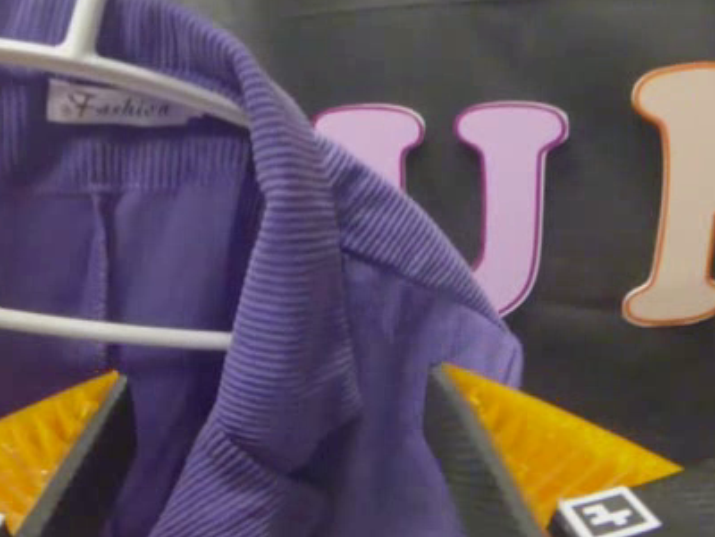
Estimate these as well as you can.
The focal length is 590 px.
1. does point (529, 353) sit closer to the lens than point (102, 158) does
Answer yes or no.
no
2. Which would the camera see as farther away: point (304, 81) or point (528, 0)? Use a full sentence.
Of point (304, 81) and point (528, 0), the one farther from the camera is point (304, 81).
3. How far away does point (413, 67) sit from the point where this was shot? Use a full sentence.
The depth of point (413, 67) is 613 millimeters.
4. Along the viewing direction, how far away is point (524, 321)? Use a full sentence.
The scene depth at point (524, 321) is 602 millimeters.
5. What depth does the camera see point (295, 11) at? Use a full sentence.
In this image, the depth of point (295, 11) is roughly 673 millimeters.
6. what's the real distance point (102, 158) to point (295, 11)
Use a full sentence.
Point (102, 158) and point (295, 11) sit about 613 millimeters from each other.
